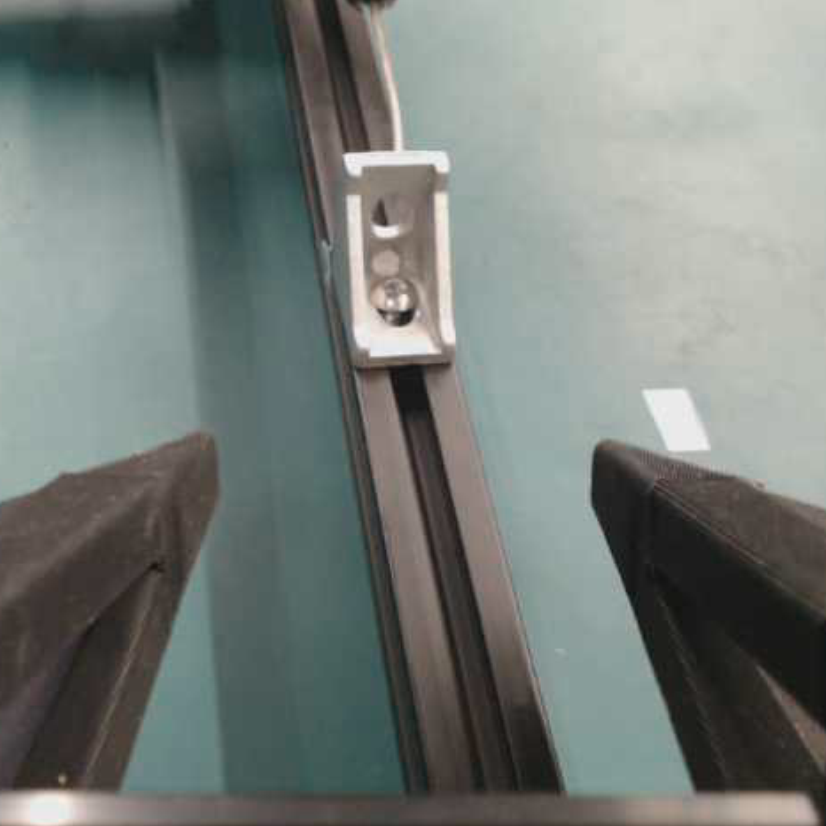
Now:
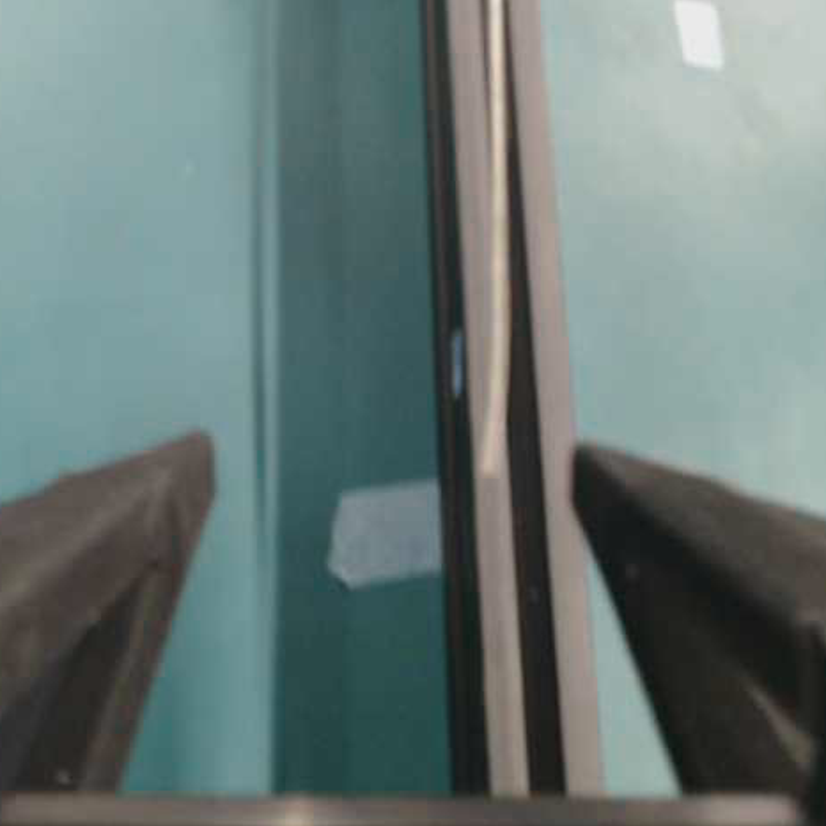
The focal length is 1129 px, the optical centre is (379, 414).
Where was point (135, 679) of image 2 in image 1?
on the gripper
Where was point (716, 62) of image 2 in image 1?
[702, 447]
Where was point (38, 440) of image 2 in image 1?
out of view
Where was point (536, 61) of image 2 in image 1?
[483, 509]
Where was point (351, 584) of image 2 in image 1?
out of view
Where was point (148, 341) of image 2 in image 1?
out of view
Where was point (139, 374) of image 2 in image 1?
out of view
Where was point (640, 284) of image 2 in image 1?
hidden
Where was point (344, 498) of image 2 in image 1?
out of view
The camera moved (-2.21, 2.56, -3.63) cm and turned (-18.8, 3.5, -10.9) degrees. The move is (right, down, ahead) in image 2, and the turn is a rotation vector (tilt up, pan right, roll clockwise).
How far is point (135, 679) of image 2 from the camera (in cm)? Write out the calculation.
In image 1: it moves with the camera, so can't triangulate
Estimated depth ~ 13.4 cm
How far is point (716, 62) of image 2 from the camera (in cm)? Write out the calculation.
In image 1: (702, 447)
Lens distortion: small
Corrected for the turn = (702, 447) rotated by (18.8, -3.5, 10.9) degrees = (662, 128)
Disparity in y = 128 - 62 = 66 px
Pixels from centre = 128 - 414 = -286 px
Depth = (focal length * move down - pixels from centre * move ahead) / disparity = (1129 * 2.56 - (-286) * (-3.63)) / 66 = (2890.24 - 1038.18) / 66 = 1852.06 / 66 = 28.1 cm
